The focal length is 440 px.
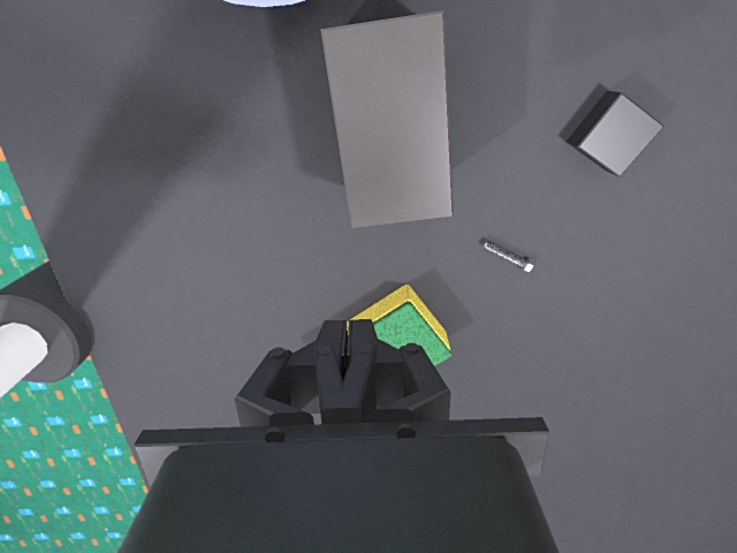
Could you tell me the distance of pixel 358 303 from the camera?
365mm

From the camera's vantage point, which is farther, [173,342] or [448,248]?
[173,342]

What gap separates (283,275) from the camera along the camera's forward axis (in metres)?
0.355

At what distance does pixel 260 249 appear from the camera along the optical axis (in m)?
0.345

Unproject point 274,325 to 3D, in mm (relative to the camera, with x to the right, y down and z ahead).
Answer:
(-81, 42, 376)

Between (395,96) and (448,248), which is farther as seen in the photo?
(448,248)

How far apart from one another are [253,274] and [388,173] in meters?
0.169

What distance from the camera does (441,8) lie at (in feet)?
0.886

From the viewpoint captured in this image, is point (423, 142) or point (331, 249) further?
point (331, 249)

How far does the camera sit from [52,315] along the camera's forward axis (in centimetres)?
35.5

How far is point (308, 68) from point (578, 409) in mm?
374

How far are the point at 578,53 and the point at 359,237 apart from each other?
19.0 cm

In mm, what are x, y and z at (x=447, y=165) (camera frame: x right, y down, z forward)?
(42, -59, 230)

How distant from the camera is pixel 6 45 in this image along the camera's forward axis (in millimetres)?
285

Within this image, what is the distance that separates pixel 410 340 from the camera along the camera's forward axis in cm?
33.8

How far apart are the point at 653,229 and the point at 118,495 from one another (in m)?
2.125

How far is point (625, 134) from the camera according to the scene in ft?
0.918
